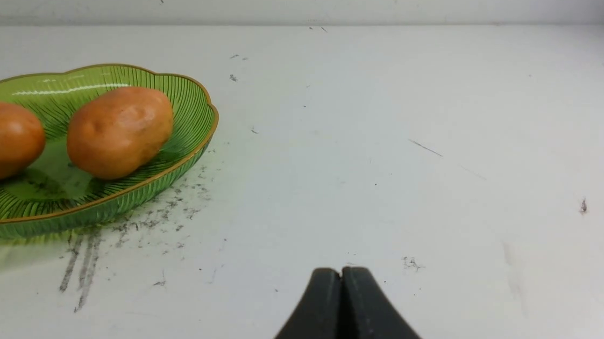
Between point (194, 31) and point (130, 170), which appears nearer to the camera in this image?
point (130, 170)

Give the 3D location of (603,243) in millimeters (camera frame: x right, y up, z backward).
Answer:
(212, -52, -335)

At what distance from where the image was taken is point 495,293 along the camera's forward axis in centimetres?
30.1

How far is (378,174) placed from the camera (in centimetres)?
41.1

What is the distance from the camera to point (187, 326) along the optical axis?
0.29 metres

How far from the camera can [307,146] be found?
0.45 metres

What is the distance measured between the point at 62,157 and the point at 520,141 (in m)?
0.41

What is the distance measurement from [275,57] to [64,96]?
9.97 inches

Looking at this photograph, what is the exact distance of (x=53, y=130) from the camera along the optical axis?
47.4 centimetres

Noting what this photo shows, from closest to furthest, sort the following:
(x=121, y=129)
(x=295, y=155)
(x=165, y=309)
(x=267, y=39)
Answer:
(x=165, y=309) < (x=121, y=129) < (x=295, y=155) < (x=267, y=39)

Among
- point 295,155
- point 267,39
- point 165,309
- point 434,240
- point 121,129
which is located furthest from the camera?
point 267,39

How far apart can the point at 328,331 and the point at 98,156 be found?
0.33m

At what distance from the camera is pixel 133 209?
0.38 metres

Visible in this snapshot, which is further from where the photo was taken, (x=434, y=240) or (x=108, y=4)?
(x=108, y=4)

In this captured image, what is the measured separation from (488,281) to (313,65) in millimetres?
373

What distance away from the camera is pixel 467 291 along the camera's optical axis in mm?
302

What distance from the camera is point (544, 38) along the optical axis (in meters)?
0.67

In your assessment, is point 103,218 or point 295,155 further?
point 295,155

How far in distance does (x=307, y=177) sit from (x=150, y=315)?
0.17m

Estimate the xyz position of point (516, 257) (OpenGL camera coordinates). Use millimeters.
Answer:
(146, -60, -327)

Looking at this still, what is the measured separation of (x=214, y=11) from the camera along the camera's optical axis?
732mm

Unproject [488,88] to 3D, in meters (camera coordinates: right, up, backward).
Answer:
(0.209, 0.092, -0.543)

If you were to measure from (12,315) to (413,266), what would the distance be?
24.9 cm
